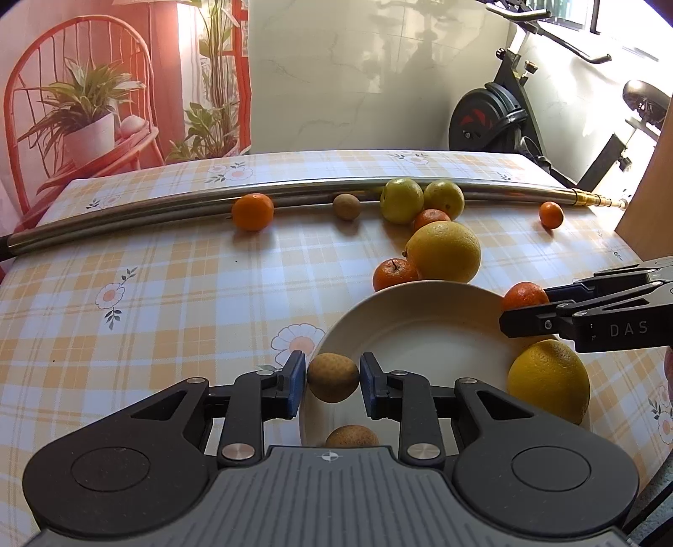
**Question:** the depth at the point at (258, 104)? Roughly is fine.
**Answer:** Somewhere near 115 centimeters.

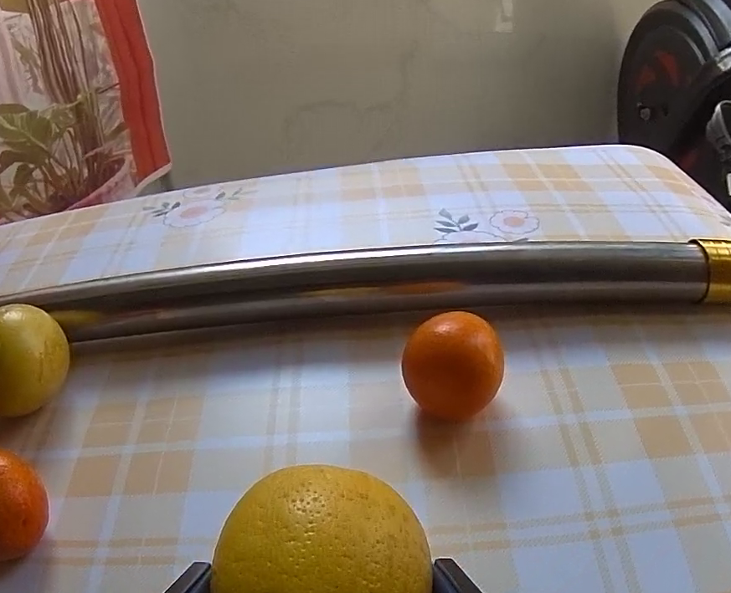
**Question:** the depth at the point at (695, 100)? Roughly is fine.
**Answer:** Somewhere near 87 centimeters.

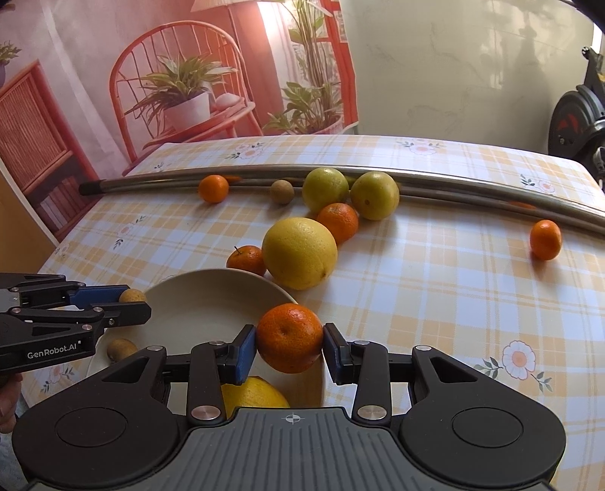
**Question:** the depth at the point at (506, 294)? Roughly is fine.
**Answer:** Somewhere near 18 centimeters.

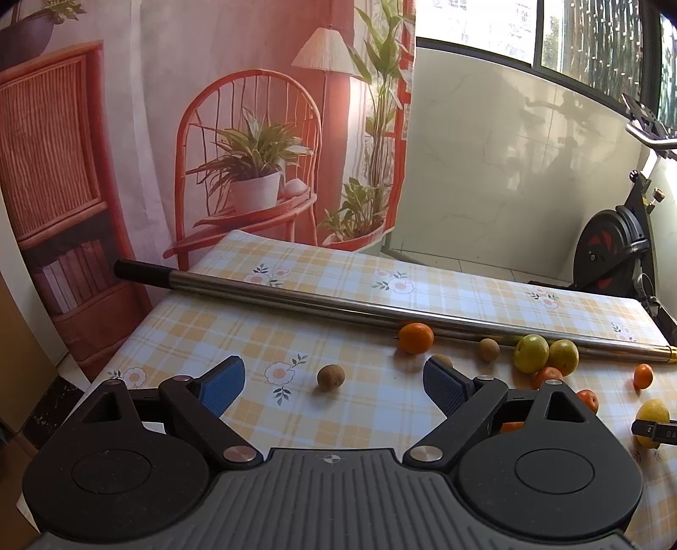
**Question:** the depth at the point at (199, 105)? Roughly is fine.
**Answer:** Somewhere near 49 centimeters.

